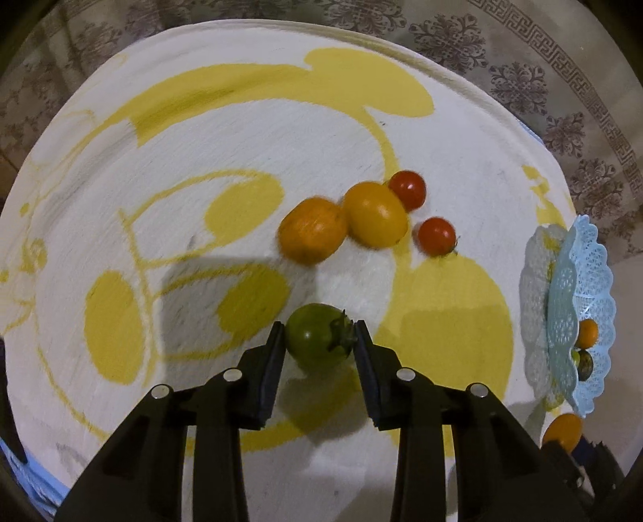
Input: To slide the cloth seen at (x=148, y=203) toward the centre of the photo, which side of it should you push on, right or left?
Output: left
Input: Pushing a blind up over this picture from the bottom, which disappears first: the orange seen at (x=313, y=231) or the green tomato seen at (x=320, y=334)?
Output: the green tomato
